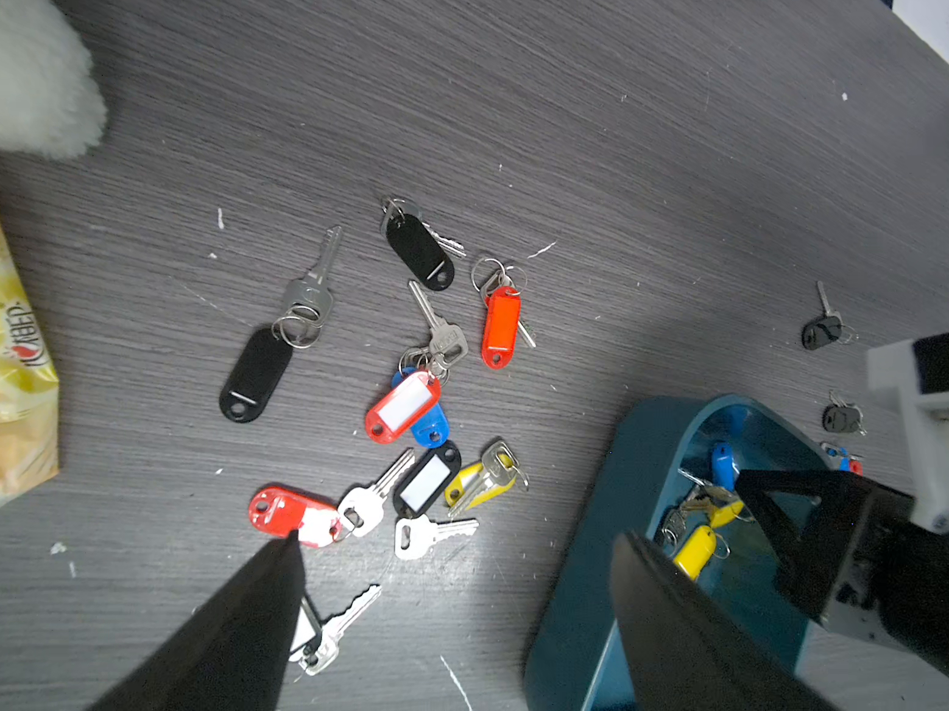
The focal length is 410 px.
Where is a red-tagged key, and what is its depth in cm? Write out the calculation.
Position in the image: (412, 397)
Opposite edges: (370, 437), (435, 377)
Apparent span = √((435 − 370)² + (437 − 377)²) = 88 px
Real span ≈ 4.9 cm
Distance = focal length × real span ÷ apparent span = 410 × 4.9 ÷ 88 = 22.8 cm
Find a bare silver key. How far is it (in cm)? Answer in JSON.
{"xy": [315, 661], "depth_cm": 22.4}
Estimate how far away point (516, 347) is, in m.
0.265
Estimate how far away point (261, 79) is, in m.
0.211
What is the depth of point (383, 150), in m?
0.234
